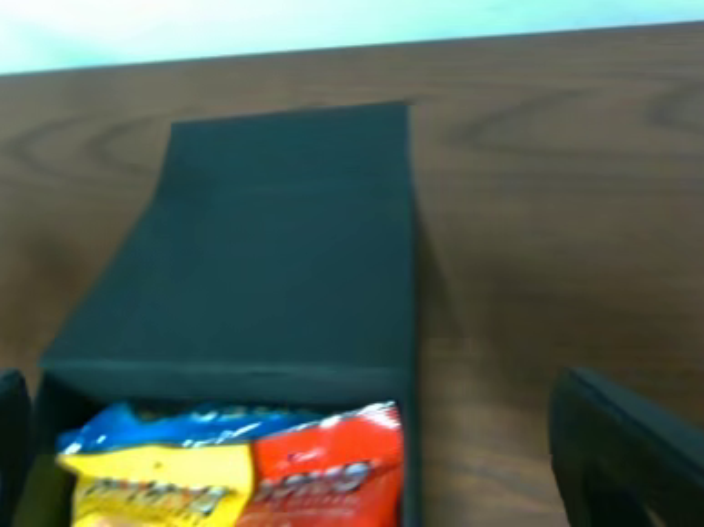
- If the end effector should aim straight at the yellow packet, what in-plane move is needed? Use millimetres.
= 69 to the left / 195 down
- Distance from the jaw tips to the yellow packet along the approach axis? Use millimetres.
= 146
